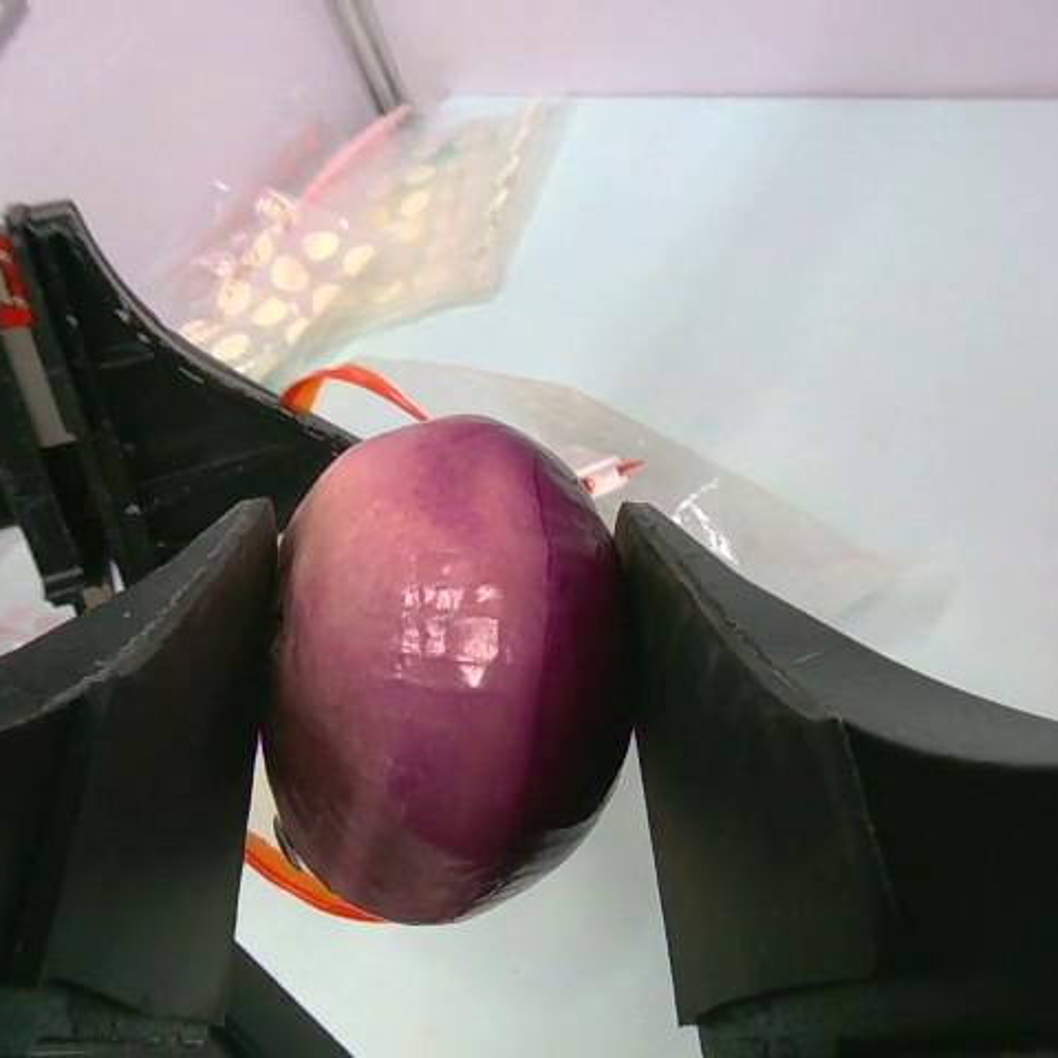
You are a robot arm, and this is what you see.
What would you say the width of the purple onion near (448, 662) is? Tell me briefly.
From the image, the width of the purple onion near (448, 662) is estimated at 5.1 cm.
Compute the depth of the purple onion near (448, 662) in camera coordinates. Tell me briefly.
Relative to the camera, the purple onion near (448, 662) sits at a depth of 11.0 cm.
